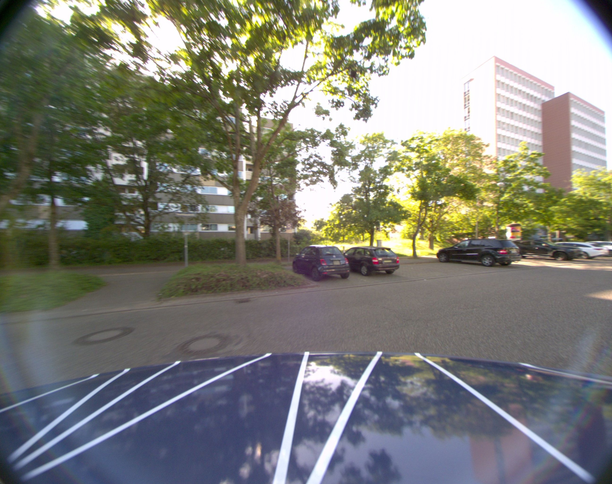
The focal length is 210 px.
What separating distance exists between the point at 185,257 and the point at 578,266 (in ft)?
88.3

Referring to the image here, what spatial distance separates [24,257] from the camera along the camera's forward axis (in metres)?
12.3

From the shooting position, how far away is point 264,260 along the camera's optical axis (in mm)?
17027

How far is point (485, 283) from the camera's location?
28.8 feet

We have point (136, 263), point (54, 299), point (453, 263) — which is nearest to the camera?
point (54, 299)

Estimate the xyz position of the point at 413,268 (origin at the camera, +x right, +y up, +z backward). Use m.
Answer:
(6.83, -1.51, -13.77)

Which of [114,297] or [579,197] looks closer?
[114,297]

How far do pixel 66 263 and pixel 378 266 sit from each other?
710 inches

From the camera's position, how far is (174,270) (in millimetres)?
12961

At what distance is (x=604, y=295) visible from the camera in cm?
653

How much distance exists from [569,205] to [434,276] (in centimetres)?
2569

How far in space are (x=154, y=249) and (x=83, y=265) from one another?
12.4ft

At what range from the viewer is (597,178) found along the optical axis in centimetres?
2350

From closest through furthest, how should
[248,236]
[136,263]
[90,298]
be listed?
[90,298], [136,263], [248,236]

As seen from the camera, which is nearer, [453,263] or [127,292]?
[127,292]

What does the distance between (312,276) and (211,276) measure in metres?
3.96

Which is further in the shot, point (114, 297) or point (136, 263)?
point (136, 263)

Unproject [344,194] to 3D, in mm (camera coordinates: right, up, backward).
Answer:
(4155, 5476, -23677)

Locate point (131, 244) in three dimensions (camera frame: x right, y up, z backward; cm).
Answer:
(-1176, 3, -1440)

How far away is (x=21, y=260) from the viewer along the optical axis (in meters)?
12.2

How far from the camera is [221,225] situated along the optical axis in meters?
34.2

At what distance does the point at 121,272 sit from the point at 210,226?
22.1 metres

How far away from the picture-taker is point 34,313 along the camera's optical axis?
529 cm
